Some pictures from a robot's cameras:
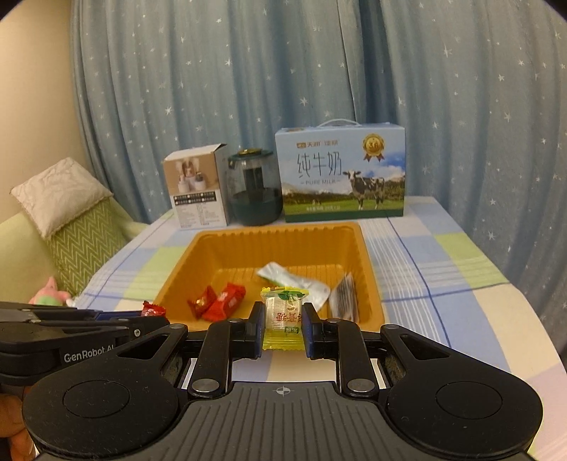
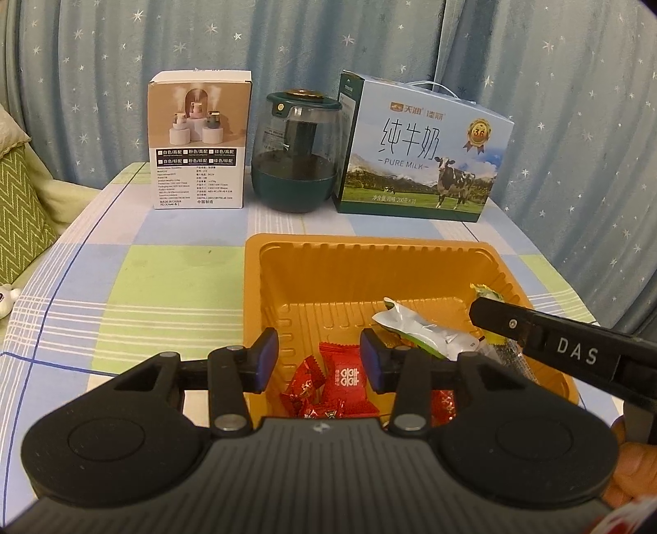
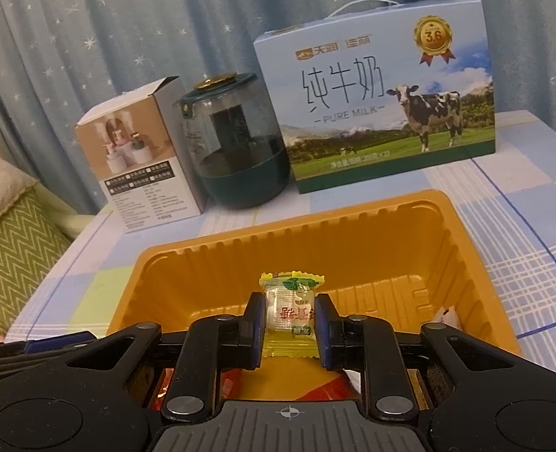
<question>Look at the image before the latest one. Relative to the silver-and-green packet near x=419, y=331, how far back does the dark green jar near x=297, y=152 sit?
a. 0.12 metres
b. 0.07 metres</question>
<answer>a.</answer>
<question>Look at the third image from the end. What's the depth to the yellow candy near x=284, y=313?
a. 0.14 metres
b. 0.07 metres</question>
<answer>a.</answer>
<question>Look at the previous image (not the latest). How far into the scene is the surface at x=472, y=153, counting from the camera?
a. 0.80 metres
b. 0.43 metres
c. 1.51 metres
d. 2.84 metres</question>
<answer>b.</answer>
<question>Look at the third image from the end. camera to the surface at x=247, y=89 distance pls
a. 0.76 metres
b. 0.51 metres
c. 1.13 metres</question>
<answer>a.</answer>
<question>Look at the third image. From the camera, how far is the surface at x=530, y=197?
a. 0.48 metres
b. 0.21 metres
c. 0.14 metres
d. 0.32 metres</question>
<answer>d.</answer>
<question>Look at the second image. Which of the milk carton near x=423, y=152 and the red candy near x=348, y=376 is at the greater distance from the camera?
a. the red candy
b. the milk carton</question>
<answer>b.</answer>
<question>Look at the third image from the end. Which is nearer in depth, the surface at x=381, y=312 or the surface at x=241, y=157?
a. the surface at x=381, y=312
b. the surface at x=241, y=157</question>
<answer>a.</answer>
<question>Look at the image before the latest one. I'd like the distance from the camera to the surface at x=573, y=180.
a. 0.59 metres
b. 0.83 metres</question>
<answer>a.</answer>
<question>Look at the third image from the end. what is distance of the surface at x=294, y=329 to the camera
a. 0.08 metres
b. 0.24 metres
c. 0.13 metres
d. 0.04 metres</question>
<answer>c.</answer>
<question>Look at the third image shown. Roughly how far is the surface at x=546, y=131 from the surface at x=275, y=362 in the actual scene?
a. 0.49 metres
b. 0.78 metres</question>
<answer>a.</answer>
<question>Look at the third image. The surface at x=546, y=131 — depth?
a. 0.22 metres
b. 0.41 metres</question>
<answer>b.</answer>
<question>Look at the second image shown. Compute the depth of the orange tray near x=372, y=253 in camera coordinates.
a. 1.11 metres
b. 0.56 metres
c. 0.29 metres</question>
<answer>c.</answer>
